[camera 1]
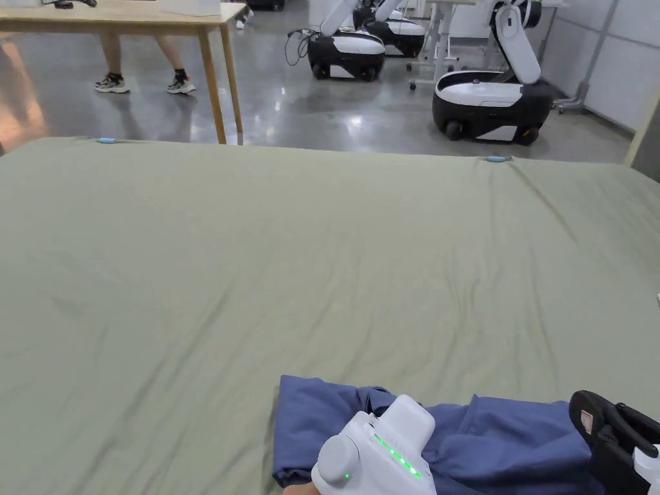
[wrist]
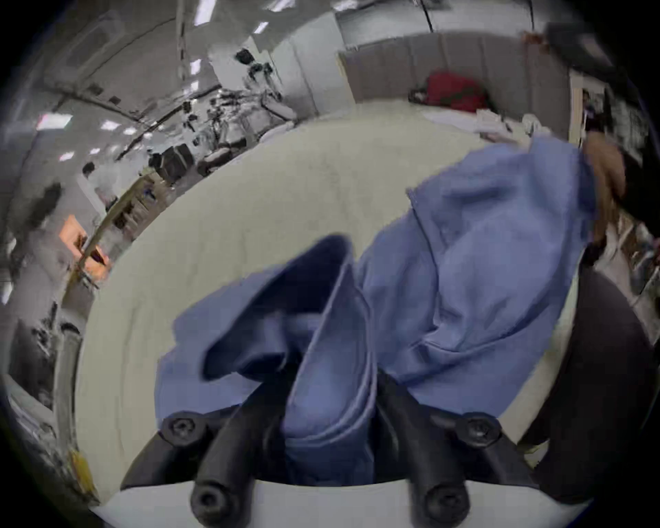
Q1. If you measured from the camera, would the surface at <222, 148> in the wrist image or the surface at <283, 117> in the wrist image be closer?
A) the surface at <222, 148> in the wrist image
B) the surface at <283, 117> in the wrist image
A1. B

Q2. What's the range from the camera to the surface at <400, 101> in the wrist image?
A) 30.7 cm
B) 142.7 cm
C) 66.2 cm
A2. C

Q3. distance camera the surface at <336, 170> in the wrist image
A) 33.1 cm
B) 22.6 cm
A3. A

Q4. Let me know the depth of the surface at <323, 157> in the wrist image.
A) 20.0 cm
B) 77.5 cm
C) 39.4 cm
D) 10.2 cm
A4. C

